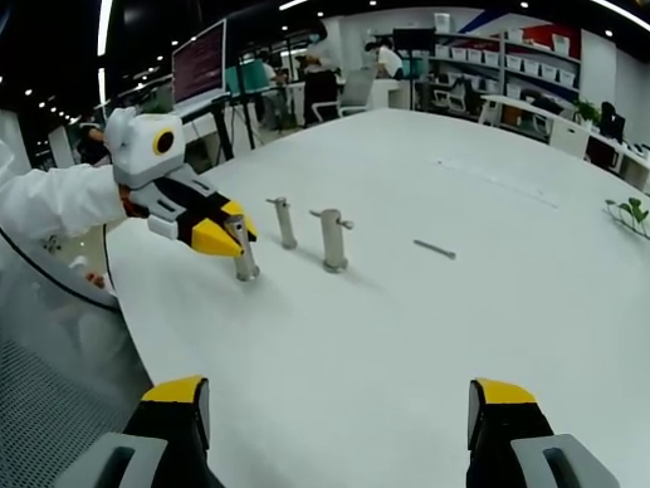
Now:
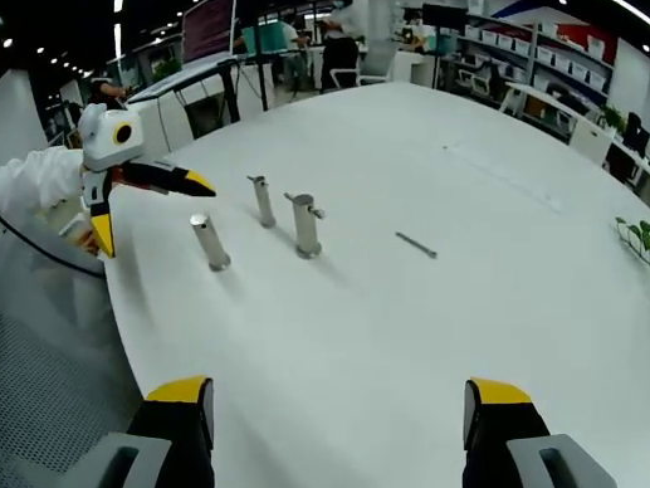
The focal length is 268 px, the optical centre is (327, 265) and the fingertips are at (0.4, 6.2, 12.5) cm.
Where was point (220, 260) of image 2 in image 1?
[249, 272]
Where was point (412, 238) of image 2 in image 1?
[430, 244]
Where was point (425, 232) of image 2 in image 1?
[439, 235]
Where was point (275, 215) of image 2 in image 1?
[297, 237]
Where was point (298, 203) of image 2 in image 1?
[325, 217]
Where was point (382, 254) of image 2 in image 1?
[406, 261]
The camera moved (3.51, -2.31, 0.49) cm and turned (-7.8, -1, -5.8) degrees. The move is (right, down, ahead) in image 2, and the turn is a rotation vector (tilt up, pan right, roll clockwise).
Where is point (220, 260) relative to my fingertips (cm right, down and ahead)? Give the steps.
Same point in image 1: (249, 272)
Lens distortion: too large to triangulate
Depth by eye ~ 26.3 cm
Right of the camera ~ -11.1 cm
Down from the camera ~ -0.5 cm
From the fingertips = (right, down, depth) - fingertips = (-11.1, -0.5, 26.3) - (0.4, 6.2, 12.5) = (-11.5, -6.7, 13.8) cm
Between the fingers? no
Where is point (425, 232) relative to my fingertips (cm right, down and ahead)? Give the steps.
Same point in image 1: (439, 235)
Lens distortion: too large to triangulate
Depth by eye ~ 29.3 cm
Right of the camera ~ 11.3 cm
Down from the camera ~ -3.9 cm
From the fingertips = (right, down, depth) - fingertips = (11.3, -3.9, 29.3) - (0.4, 6.2, 12.5) = (10.9, -10.1, 16.8) cm
Between the fingers? no
